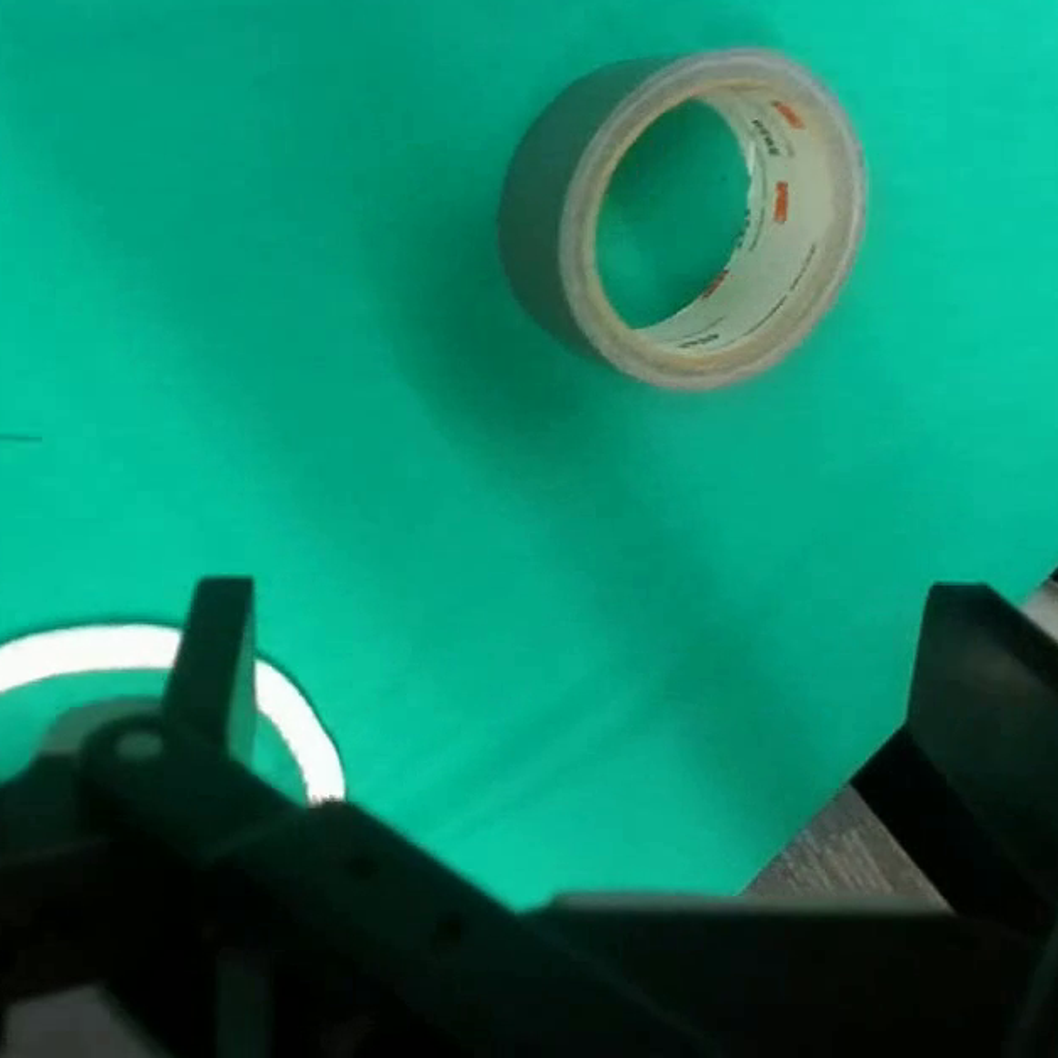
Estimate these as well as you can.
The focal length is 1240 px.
Tell me the distance from the camera to the tape @ (753, 313). (in meters) Tell me briefly. Answer: The depth of the tape @ (753, 313) is 0.387 meters.
What's the tape @ (753, 313)'s width (meters)? Answer in a sentence. Answer: To grasp the tape @ (753, 313), the gripper must open about 0.107 meters.
